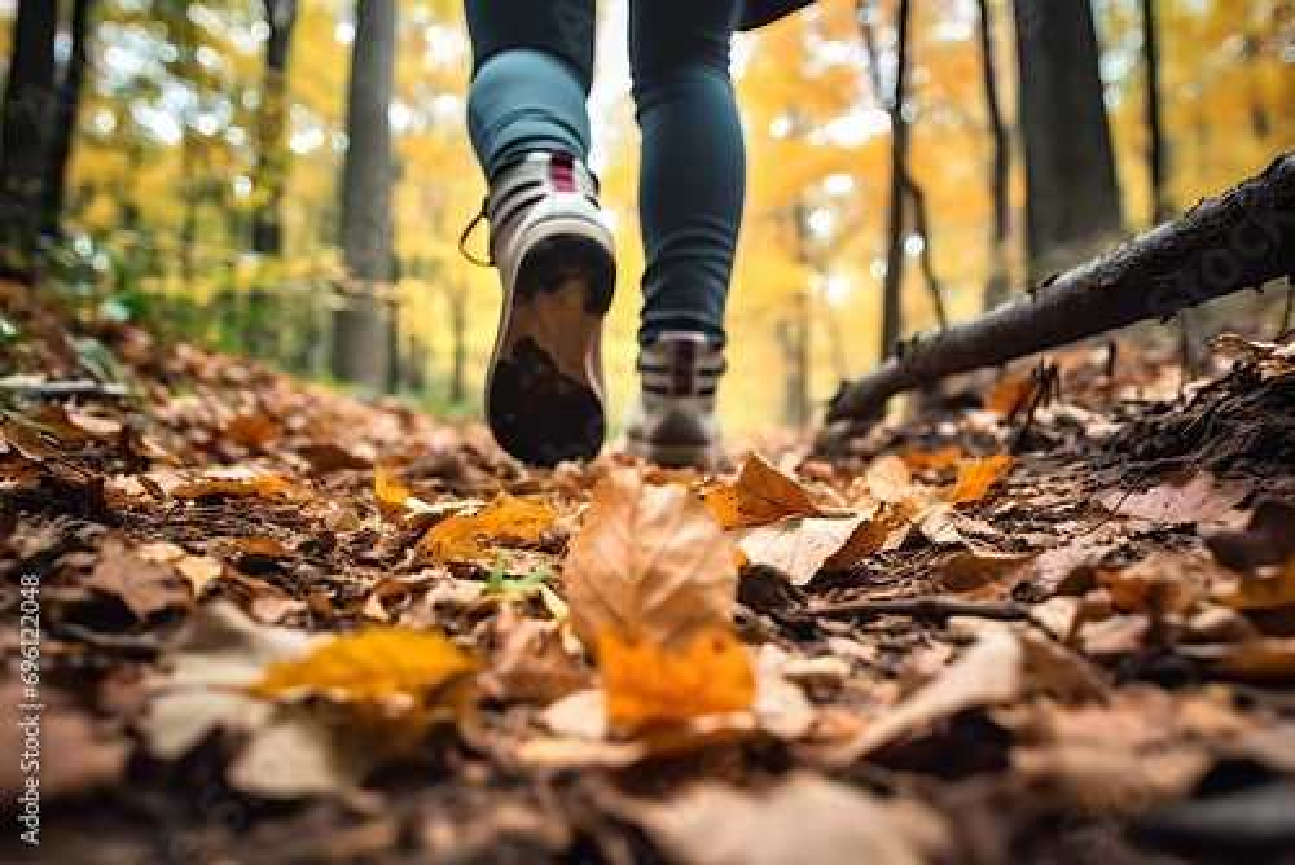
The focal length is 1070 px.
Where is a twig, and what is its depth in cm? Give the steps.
Position in the image: (925, 609)
Edge pixels: (806, 609), (1026, 609)
Size in the image = 1026 - 806 = 220 px
Real size ~ 10.1 cm
Distance = focal length * real size / size in the image = 1070 * 10.1 / 220 = 49.1 cm
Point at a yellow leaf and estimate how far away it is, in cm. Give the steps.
Position in the image: (371, 666)
Edge pixels: (249, 690), (475, 661)
Size in the image = sqrt((475 - 249)**2 + (690 - 661)**2) = 228 px
Real size ~ 7.8 cm
Distance = focal length * real size / size in the image = 1070 * 7.8 / 228 = 36.6 cm
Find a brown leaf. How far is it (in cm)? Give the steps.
Position in the image: (949, 692)
Edge pixels: (832, 760), (1024, 651)
Size in the image = sqrt((1024 - 832)**2 + (760 - 651)**2) = 221 px
Real size ~ 7.0 cm
Distance = focal length * real size / size in the image = 1070 * 7.0 / 221 = 33.9 cm
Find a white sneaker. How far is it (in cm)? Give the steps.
Position in the image: (550, 309)
Edge pixels: (550, 464), (552, 151)
Size in the image = sqrt((552 - 550)**2 + (464 - 151)**2) = 313 px
Real size ~ 27.1 cm
Distance = focal length * real size / size in the image = 1070 * 27.1 / 313 = 92.6 cm
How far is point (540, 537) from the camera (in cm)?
68.5
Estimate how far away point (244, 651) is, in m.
0.395
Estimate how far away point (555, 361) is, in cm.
95.8
